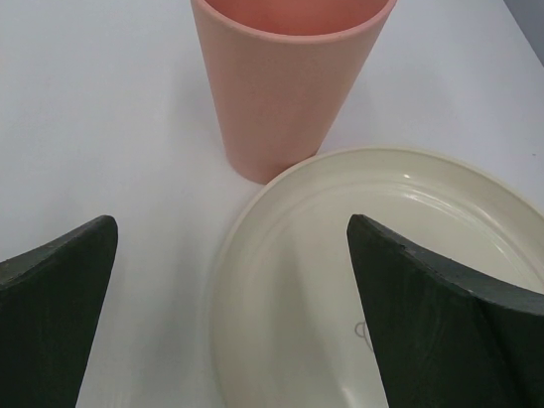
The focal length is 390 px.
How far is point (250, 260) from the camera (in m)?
0.223
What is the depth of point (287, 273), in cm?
21.9
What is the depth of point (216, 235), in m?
0.234
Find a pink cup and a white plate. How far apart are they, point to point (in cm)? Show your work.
Pink cup: at (292, 6), depth ~ 21.1 cm
White plate: at (292, 343), depth ~ 20.0 cm
Difference across the image ~ 17.9 cm
Depth difference = 21.1 - 20.0 = 1.1 cm
Distance = sqrt(difference across the image**2 + depth difference**2) = sqrt(17.9**2 + 1.1**2) = 17.9 cm
